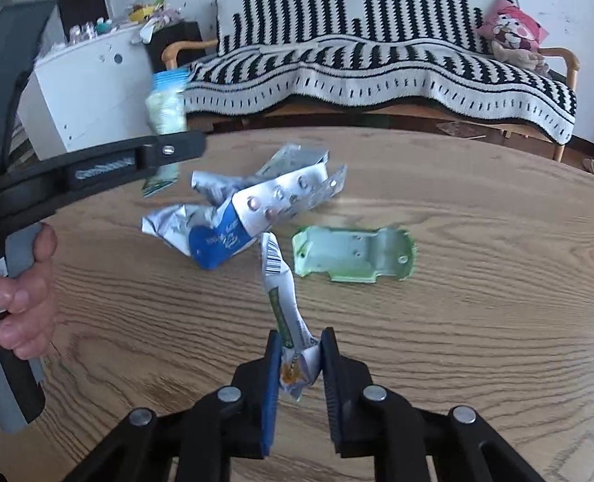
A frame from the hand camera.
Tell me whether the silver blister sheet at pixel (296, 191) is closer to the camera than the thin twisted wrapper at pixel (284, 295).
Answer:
no
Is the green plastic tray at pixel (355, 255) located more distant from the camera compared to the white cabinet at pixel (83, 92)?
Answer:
no
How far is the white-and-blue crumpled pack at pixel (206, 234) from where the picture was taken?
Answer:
8.0 in
